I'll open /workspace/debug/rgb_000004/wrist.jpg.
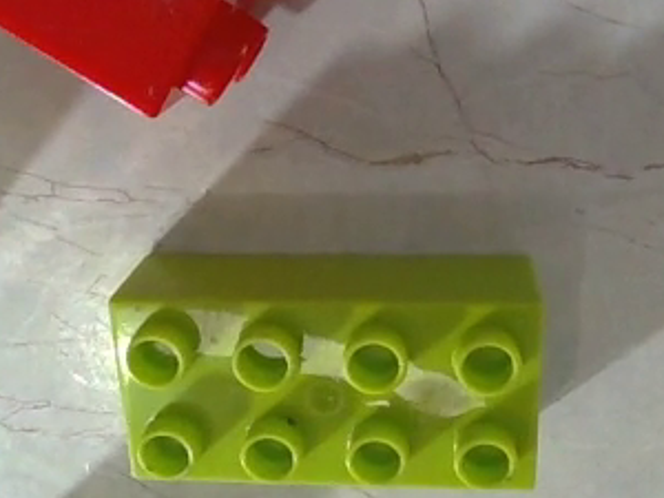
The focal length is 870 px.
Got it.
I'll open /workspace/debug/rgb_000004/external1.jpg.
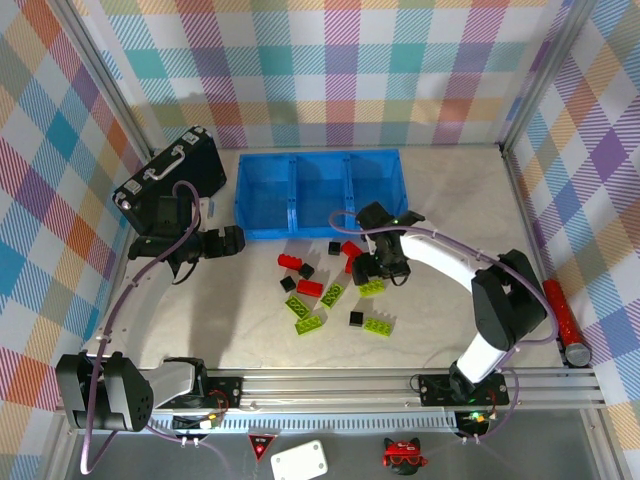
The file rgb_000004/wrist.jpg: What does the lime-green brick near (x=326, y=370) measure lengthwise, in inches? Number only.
2.5

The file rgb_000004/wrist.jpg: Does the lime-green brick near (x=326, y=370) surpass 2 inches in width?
No

